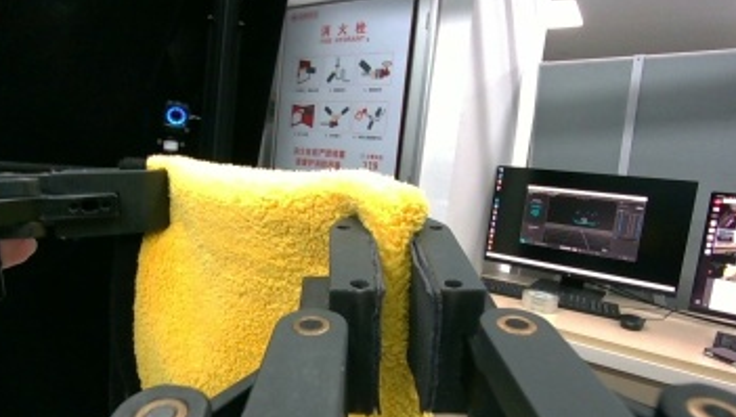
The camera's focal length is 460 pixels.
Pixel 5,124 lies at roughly 104 cm from the camera.
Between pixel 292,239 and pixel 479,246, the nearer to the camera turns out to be pixel 292,239.
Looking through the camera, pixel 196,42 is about 145 cm away.
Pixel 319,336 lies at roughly 7 cm from the camera.
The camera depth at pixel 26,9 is 104 cm.
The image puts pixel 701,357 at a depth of 110 cm.
